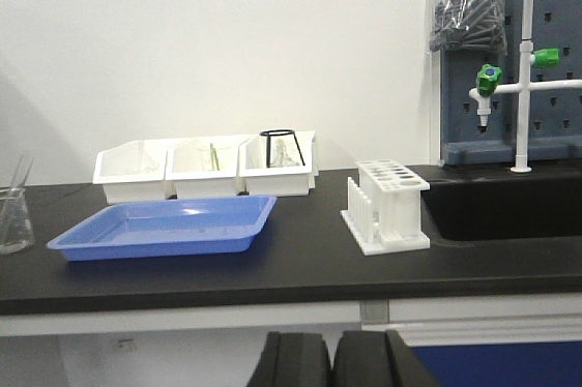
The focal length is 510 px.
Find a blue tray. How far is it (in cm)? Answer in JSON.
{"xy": [190, 227], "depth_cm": 93.3}
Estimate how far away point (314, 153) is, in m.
1.204
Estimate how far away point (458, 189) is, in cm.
113.5
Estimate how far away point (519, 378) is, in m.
0.702
